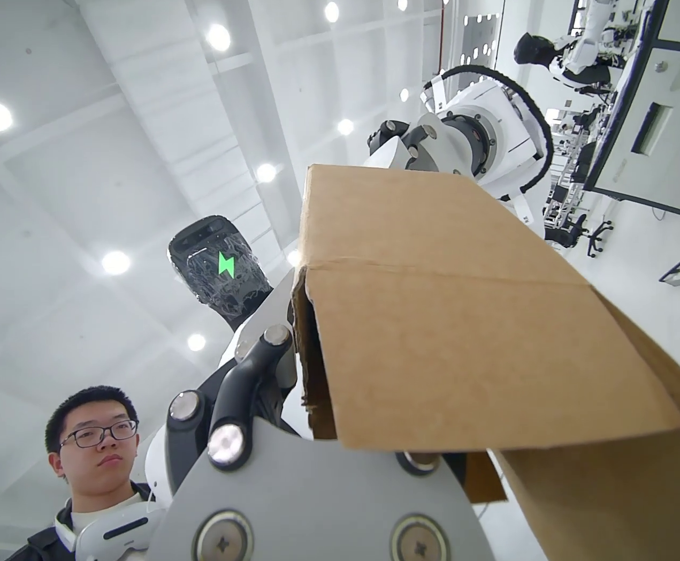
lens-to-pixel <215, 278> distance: 49 centimetres
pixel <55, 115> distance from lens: 288 centimetres
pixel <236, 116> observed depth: 394 centimetres
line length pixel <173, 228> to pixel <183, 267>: 412 centimetres
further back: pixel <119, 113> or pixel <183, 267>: pixel <119, 113>
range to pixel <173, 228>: 382 centimetres
